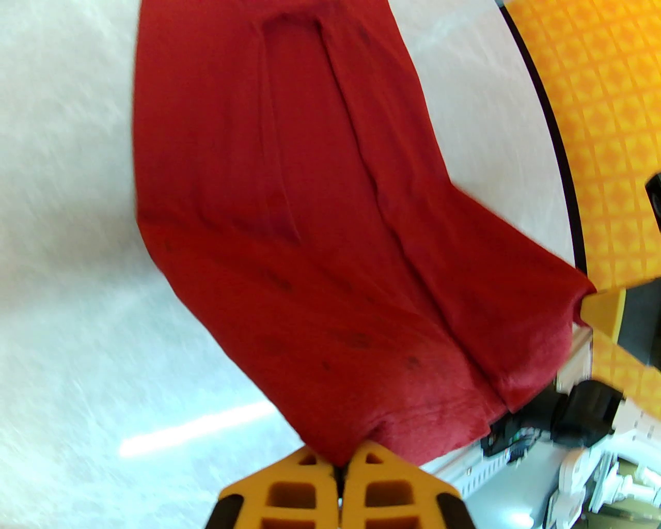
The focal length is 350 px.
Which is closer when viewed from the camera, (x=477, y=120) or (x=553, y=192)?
(x=477, y=120)

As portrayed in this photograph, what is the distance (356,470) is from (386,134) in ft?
0.950

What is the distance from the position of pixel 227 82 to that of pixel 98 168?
119 millimetres

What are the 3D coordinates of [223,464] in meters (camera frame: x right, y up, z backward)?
(-0.083, -0.147, -0.229)

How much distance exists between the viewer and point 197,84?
219 mm

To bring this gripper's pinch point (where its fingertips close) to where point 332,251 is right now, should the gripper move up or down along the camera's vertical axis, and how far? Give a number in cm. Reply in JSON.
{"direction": "up", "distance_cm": 6.3}

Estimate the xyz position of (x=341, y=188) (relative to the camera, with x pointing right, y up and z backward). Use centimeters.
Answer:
(0.9, 6.9, -27.4)

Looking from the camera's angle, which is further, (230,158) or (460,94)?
(460,94)

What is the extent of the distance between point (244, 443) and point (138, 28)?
1.147 ft

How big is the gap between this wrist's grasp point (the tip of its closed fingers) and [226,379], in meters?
0.161

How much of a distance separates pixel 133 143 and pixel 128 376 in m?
0.162

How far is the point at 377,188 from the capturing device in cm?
28.8

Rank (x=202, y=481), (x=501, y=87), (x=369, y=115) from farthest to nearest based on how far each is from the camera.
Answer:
1. (x=501, y=87)
2. (x=369, y=115)
3. (x=202, y=481)

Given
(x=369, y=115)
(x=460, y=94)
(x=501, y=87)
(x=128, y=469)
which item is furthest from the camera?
(x=501, y=87)

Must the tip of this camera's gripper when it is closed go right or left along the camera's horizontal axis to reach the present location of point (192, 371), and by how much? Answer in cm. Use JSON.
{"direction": "left", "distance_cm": 9.1}

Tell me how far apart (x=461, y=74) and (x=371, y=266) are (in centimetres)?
30.3

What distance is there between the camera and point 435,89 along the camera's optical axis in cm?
34.1

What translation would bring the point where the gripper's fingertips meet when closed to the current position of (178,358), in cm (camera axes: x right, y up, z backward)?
(-9.9, -1.2, -12.7)

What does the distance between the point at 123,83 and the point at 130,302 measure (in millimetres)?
165

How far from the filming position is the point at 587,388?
0.312m

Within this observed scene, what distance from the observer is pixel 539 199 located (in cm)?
44.8

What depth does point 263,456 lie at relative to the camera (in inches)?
9.63

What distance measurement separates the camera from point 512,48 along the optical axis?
0.460 metres

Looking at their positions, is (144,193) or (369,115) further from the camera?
(369,115)

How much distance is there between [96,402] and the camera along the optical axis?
18.6cm

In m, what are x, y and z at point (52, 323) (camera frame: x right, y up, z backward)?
(-0.190, -0.033, -0.173)

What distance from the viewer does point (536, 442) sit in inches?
17.31
